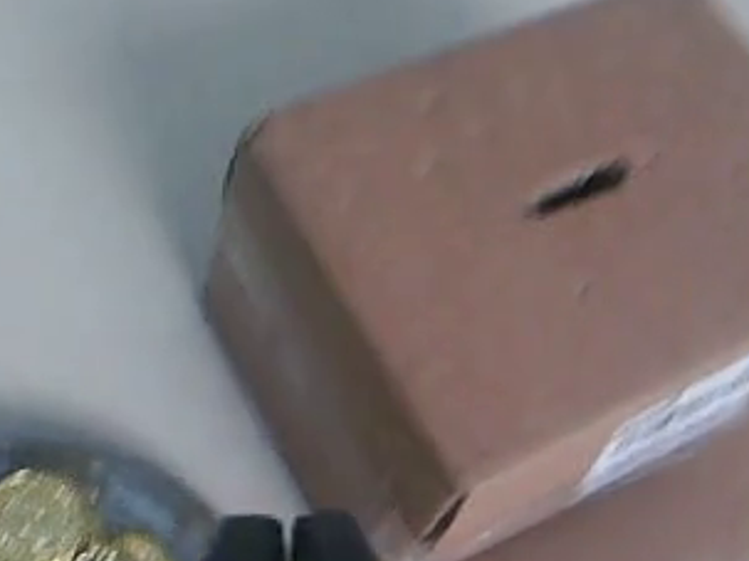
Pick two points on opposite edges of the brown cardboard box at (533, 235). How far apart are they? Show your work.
Real span ≈ 15.8 cm
Opposite edges: (437, 54), (655, 462)
Apparent span = √((655 − 437)² + (462 − 54)²) = 463 px
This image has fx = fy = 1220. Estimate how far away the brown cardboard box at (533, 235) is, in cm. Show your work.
Distance from the camera = focal length × real span / apparent span = 1220 × 15.8 / 463 = 41.6 cm
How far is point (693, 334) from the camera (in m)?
0.383
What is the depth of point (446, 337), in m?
0.365
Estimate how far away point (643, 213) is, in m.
0.404
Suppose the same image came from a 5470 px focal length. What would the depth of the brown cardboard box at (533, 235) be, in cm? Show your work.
Distance from the camera = focal length × real span / apparent span = 5470 × 15.8 / 463 = 186.7 cm
